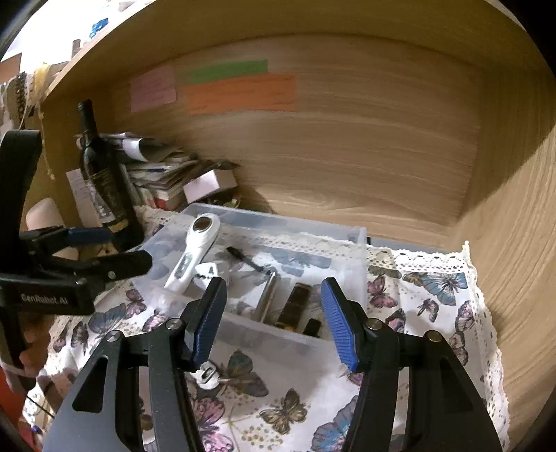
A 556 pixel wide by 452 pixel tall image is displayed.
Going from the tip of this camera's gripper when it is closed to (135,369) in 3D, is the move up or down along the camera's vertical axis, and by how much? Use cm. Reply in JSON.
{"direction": "down", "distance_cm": 1.8}

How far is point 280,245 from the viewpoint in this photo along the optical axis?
0.34 meters

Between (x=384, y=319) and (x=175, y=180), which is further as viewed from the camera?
(x=175, y=180)

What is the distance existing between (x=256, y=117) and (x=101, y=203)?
0.30m

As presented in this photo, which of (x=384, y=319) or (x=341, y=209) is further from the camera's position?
(x=341, y=209)

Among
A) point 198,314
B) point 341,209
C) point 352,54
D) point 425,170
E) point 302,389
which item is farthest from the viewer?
point 341,209

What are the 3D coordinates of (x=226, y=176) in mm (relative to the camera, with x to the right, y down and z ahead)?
(-82, -96, 367)

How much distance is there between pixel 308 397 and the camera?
158 millimetres

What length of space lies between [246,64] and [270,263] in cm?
32.2

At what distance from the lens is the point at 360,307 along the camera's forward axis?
8.9cm

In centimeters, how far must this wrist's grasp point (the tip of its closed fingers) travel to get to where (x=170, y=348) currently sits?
7.8

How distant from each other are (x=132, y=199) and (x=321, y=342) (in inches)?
14.96

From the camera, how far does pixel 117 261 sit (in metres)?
0.12

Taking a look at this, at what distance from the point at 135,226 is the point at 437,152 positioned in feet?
1.79

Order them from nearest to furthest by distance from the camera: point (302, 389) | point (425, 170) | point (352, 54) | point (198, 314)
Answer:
point (198, 314) → point (302, 389) → point (352, 54) → point (425, 170)

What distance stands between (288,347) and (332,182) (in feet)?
0.87

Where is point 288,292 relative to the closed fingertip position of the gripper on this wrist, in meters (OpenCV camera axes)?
(0.019, 0.043, 0.138)

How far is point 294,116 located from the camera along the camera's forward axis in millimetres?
304

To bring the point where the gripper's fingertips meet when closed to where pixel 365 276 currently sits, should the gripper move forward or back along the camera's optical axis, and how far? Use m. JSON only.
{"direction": "forward", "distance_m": 0.058}

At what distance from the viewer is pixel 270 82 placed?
28.0cm

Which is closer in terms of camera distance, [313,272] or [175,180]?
[313,272]

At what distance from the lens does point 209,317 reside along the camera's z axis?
0.08 m

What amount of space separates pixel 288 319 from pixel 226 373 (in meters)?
0.09

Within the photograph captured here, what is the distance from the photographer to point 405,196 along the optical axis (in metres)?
0.32

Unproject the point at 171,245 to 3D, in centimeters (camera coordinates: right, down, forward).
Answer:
(-14.5, 2.1, 28.4)

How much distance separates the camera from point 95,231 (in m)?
0.17

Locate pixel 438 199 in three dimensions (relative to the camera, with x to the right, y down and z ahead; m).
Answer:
(0.291, -0.054, 0.291)
